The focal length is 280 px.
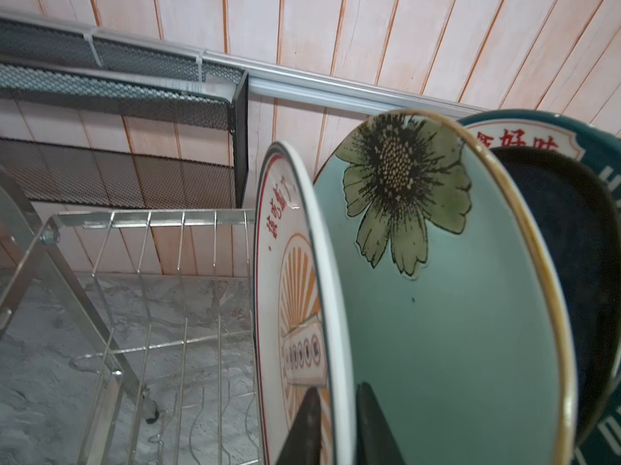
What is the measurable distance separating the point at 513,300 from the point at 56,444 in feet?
1.79

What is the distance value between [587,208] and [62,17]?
522mm

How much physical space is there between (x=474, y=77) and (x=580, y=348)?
42.4cm

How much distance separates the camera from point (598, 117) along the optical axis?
1.473ft

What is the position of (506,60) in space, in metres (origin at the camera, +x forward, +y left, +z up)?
(0.398, -0.292, 0.239)

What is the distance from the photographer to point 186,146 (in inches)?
18.13

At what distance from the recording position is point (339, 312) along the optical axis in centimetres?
7.1

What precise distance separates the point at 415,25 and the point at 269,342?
1.348ft

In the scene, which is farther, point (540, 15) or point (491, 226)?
point (540, 15)

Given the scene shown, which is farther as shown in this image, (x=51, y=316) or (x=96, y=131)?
(x=51, y=316)

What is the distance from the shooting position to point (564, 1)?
355mm

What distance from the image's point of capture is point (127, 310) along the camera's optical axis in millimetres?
531

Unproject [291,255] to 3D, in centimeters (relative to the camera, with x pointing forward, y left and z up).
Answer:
(15.6, 1.0, -1.2)

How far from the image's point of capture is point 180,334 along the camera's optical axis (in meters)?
0.51

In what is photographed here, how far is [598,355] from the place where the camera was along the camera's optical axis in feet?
0.35

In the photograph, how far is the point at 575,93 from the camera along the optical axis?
16.80 inches

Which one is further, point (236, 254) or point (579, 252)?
point (236, 254)
